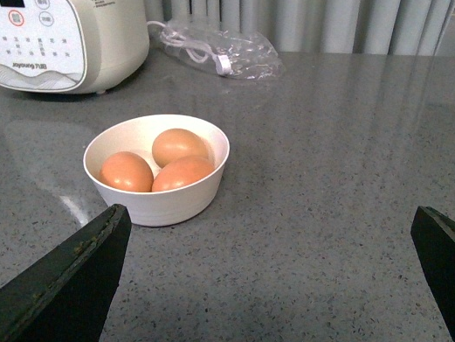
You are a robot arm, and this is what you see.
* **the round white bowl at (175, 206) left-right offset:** 2.1 in left
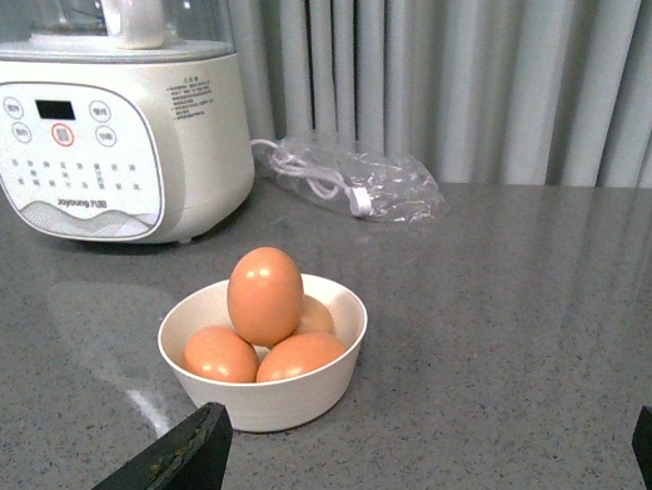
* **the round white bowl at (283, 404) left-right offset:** 2.4 in left
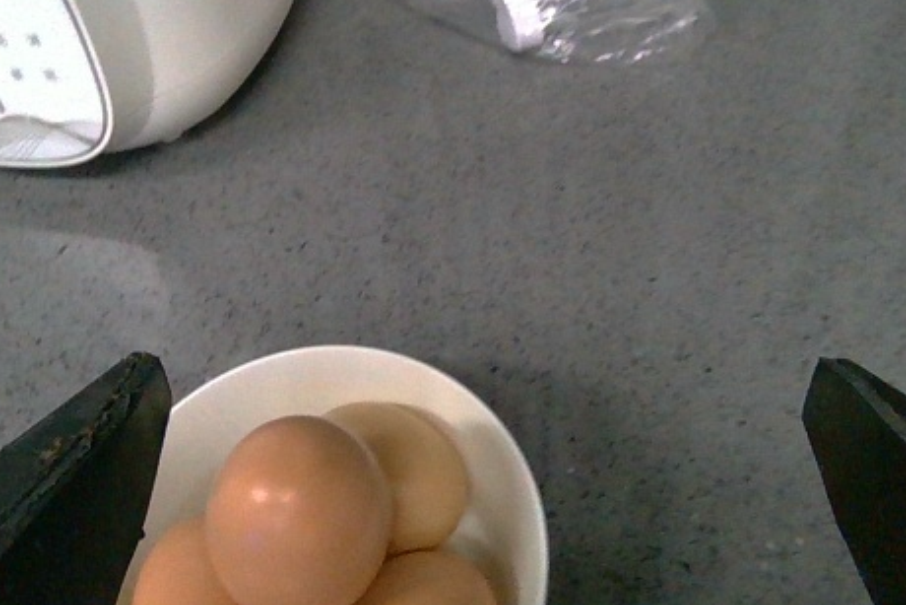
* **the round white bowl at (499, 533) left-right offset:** 0.6 in right
